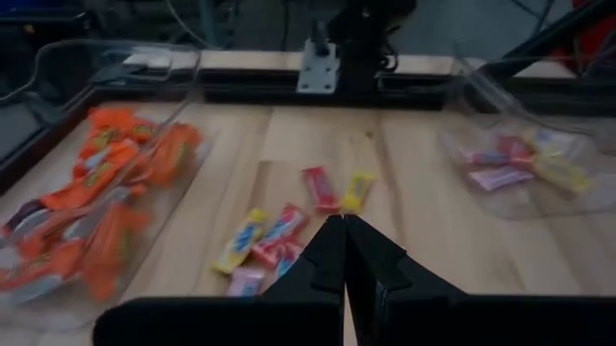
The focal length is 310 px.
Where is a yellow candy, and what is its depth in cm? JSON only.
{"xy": [236, 251], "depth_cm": 24.8}
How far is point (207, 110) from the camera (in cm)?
42.1
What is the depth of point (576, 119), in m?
0.402
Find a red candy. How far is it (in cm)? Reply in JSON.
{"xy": [315, 177], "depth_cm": 31.7}
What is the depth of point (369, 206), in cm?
29.8
